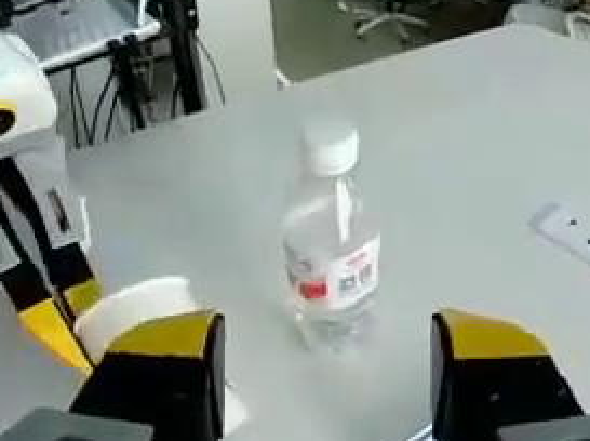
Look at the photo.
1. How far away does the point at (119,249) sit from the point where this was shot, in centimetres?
43.7
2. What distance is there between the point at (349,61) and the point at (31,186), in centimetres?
284.7
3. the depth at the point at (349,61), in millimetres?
2832
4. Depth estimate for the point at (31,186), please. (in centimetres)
22.0
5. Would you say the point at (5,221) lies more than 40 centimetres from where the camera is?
no
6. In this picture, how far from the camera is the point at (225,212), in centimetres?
47.7
